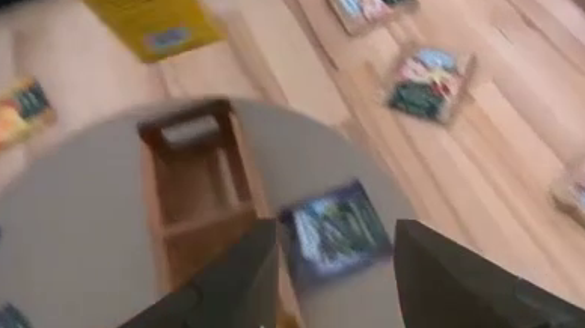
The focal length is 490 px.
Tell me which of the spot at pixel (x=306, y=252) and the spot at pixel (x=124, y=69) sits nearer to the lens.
the spot at pixel (x=306, y=252)
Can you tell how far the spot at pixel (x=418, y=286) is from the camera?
3.6 inches
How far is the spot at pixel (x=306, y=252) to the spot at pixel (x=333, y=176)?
2.6 inches
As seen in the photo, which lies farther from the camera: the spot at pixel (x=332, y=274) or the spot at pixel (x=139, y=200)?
the spot at pixel (x=139, y=200)
